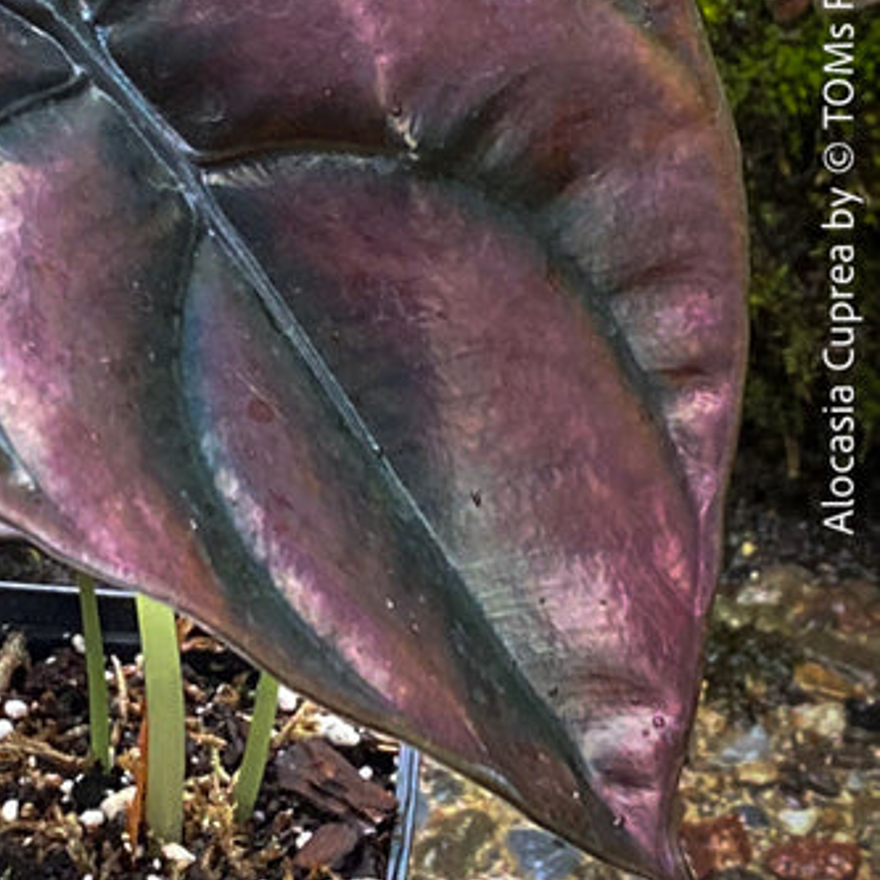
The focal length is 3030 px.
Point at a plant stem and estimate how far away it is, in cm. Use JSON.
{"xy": [162, 720], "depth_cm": 45.1}
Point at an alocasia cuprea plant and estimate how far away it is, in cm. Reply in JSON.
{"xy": [202, 117], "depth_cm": 38.4}
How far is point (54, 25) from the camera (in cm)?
38.6
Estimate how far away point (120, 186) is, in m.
0.373
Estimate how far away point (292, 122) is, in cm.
38.3
